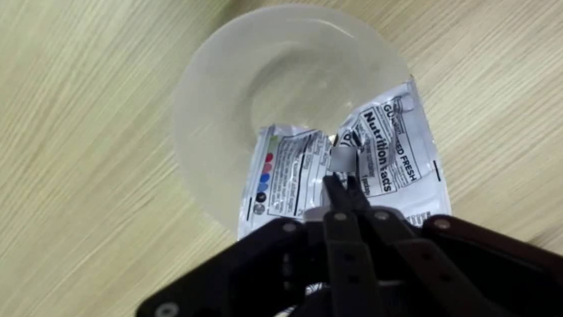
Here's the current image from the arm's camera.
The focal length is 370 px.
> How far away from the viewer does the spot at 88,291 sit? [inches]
19.2 inches
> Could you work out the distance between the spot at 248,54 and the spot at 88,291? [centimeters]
39.2 centimeters
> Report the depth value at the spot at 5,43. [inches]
15.5 inches
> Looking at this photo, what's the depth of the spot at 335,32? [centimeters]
28.5 centimeters
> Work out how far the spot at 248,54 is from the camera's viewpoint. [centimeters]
32.4 centimeters
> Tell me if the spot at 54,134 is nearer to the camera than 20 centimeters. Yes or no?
No
